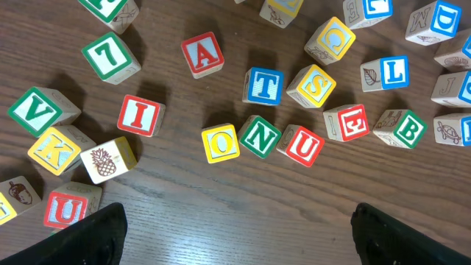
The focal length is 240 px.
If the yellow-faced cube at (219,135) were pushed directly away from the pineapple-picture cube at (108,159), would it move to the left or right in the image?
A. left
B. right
B
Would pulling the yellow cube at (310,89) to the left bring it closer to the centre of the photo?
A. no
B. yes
B
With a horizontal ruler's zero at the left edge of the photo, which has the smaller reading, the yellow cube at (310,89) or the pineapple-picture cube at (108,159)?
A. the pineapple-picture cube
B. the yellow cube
A
